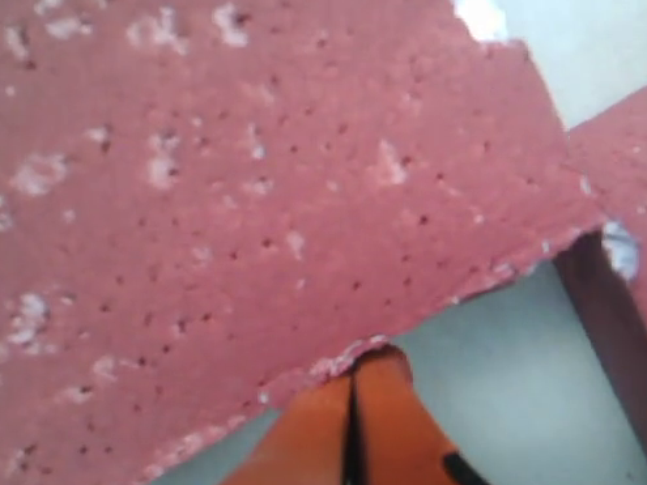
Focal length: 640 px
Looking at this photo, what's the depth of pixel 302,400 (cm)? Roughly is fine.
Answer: 10 centimeters
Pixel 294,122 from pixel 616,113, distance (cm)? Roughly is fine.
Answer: 8 centimeters
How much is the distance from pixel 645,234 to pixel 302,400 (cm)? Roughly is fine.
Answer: 6 centimeters
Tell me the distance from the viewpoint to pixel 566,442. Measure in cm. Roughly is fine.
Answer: 17 centimeters
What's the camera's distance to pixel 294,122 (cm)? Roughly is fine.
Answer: 9 centimeters
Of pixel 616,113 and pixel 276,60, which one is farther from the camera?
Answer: Pixel 616,113
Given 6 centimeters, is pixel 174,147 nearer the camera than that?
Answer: No
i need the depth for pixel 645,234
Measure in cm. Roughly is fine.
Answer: 10 centimeters
